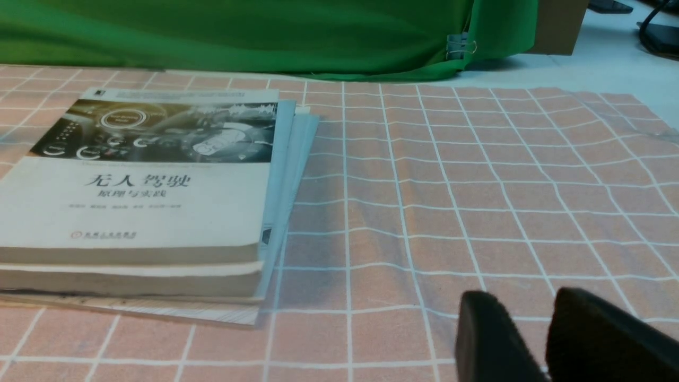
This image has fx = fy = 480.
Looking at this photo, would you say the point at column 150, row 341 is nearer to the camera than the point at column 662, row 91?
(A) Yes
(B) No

(A) Yes

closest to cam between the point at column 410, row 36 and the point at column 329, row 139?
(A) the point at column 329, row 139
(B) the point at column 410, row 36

(A) the point at column 329, row 139

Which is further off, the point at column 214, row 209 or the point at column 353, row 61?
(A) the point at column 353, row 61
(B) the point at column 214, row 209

(A) the point at column 353, row 61

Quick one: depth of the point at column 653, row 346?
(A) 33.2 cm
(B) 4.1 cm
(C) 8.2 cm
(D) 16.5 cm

(C) 8.2 cm

